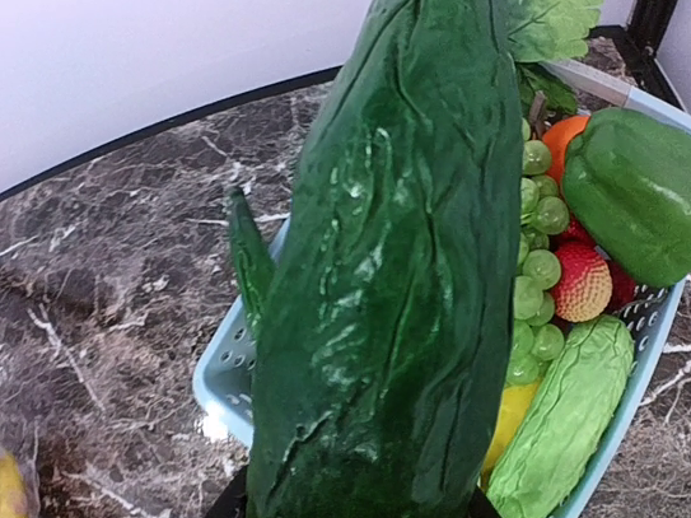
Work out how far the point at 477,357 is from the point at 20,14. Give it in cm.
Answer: 44.9 centimeters
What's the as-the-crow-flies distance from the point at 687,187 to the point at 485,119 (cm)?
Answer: 16.1 centimeters
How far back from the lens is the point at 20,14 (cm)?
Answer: 27.7 centimeters
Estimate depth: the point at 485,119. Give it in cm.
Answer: 6.1 centimeters
